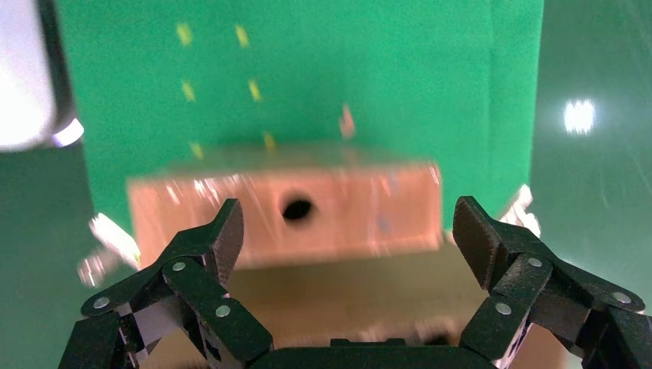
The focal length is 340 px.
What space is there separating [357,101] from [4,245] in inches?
17.80

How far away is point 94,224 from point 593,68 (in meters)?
0.646

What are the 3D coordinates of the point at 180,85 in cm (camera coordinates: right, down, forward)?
(-16.6, -11.5, 37.6)

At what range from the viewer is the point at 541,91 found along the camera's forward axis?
419 mm

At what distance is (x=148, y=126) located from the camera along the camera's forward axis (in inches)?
15.02

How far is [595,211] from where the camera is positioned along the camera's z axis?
0.465 m

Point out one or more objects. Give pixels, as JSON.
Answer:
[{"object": "box", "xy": [361, 211]}]

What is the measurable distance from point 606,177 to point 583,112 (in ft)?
0.329

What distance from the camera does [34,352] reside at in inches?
16.79

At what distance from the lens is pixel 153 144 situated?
0.386 m

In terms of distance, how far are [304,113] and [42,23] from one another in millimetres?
288

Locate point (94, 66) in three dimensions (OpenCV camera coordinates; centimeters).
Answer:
(-25.5, -13.3, 36.2)

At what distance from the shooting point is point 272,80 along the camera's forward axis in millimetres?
384

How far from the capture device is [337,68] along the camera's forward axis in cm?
38.9

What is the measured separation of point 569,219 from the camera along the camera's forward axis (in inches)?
18.24
